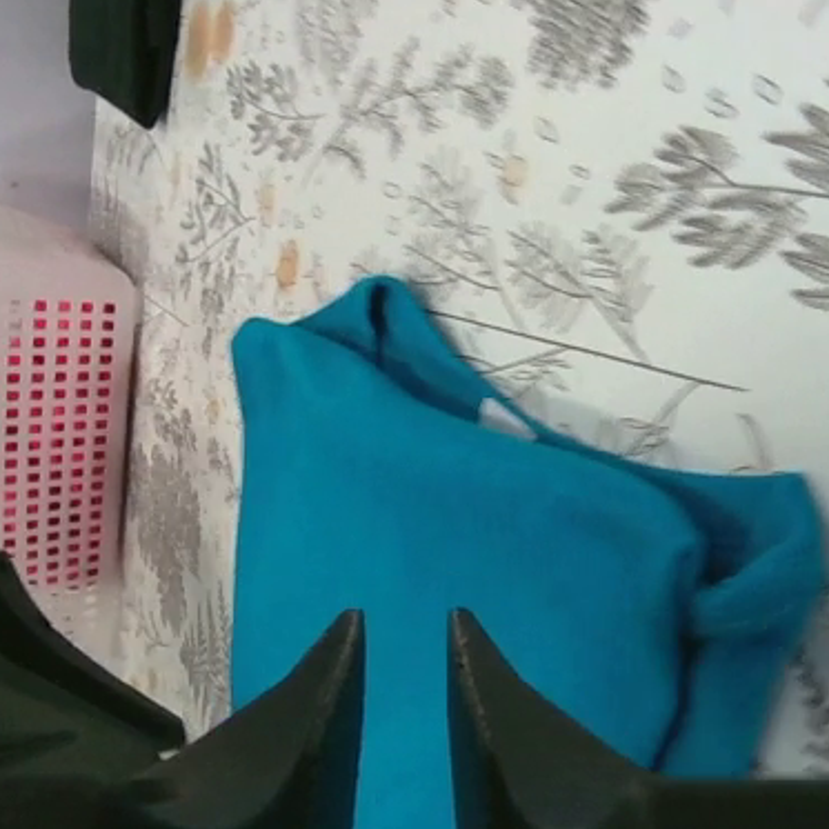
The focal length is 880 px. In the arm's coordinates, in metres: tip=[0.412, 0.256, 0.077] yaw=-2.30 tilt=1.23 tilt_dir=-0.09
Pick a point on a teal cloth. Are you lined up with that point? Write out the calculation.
Teal cloth: at (650, 594)
Where the gripper would land if lowered vertically: (622, 609)
Offset right in the picture ≈ 0.008 m
Offset up in the picture ≈ 0.005 m
Picture right, in the arm's axes = (cos(yaw), sin(yaw)) = (cos(-2.30), sin(-2.30)) = (-0.666, -0.746)
Picture up, in the arm's axes = (-sin(yaw), cos(yaw)) = (0.746, -0.666)
Move = offset right · picture right + offset up · picture up = 0.008 · (-0.666, -0.746) + 0.005 · (0.746, -0.666) = (-0.002, -0.009) m
Target = tip + move = (0.412, 0.256) + (-0.002, -0.009) = (0.410, 0.247) m
Length of the move = √((-0.002)² + (-0.009)²) = 0.009 m
Lined up (within 0.02 m)? 0.009 < 0.02, so yes
